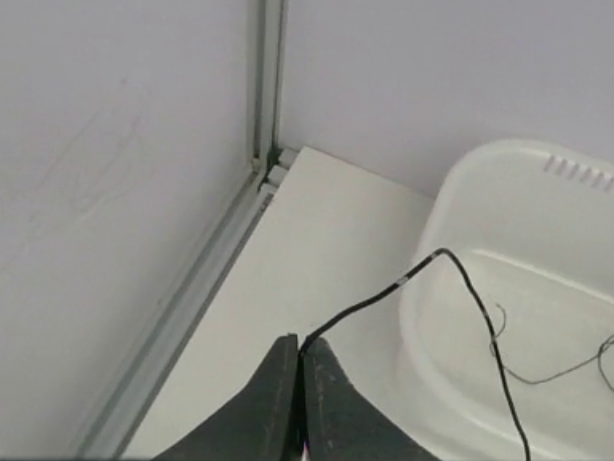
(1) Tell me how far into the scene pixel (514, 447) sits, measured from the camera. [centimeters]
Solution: Estimated at 44.3 cm.
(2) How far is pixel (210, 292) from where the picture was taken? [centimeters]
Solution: 65.7 cm from the camera.
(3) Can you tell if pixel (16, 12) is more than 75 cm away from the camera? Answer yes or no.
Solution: no
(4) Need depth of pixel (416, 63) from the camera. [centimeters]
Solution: It's about 59.8 cm away.
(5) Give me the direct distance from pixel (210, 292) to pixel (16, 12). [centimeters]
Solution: Close to 38.3 cm.
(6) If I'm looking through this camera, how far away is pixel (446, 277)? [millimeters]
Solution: Around 666 mm.
